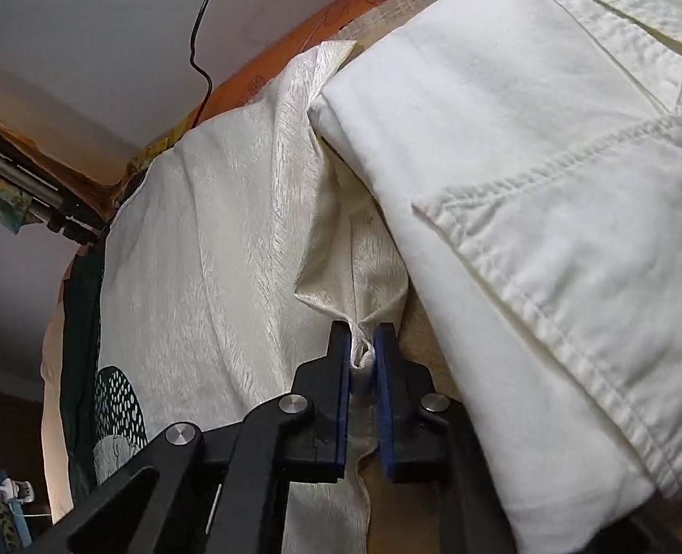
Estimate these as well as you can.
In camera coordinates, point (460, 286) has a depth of 73 mm.
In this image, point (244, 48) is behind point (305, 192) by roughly 142 mm.
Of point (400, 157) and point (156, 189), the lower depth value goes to point (400, 157).
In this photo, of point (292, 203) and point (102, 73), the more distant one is point (102, 73).
